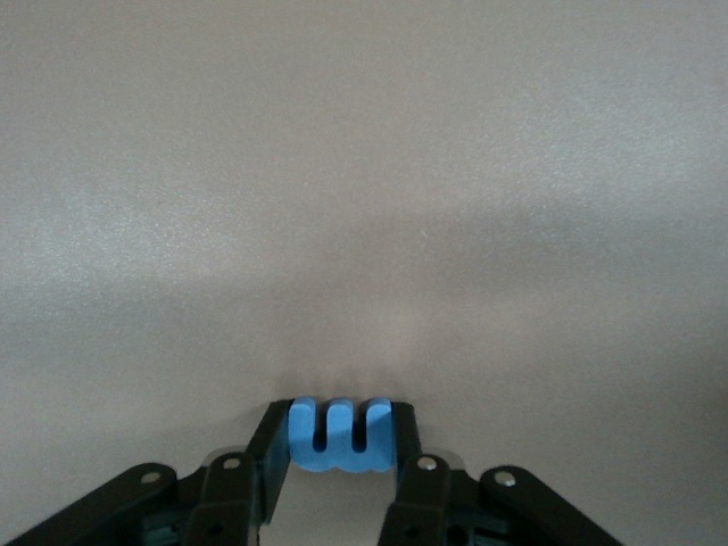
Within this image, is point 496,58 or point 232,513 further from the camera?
point 496,58

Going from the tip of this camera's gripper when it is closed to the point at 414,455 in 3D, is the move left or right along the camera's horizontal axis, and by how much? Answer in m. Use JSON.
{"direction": "right", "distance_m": 0.023}

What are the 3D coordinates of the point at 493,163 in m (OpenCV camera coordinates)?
(0.042, -0.038, 0.147)

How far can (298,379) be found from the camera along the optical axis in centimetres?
15.5

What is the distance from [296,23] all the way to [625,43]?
0.355ft

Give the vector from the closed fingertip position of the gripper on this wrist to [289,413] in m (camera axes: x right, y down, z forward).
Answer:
(-0.016, -0.016, -0.016)

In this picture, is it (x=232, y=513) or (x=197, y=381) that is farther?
(x=197, y=381)

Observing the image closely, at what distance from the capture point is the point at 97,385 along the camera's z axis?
15.5cm

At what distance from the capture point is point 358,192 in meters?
0.149

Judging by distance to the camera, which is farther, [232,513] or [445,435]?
[445,435]

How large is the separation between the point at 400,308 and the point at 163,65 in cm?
11.4

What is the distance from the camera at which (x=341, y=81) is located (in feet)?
0.478

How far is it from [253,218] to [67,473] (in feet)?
0.377

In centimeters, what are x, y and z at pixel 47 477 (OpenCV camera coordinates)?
(-11.6, 7.2, 15.8)

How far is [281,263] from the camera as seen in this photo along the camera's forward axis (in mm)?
151

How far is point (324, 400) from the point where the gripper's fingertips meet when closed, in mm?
22

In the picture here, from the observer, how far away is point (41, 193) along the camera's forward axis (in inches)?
5.89

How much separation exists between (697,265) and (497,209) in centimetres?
7.2

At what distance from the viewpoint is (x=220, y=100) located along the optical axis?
0.480 feet

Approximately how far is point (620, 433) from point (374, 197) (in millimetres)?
120

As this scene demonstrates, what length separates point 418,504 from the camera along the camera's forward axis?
0.308 ft

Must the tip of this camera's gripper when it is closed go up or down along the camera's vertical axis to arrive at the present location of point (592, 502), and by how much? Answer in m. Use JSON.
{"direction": "down", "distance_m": 0.018}

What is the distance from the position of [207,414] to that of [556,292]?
12.9 centimetres

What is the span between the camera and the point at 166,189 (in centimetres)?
14.9

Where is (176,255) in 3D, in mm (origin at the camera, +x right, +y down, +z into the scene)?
(-66, -8, 151)
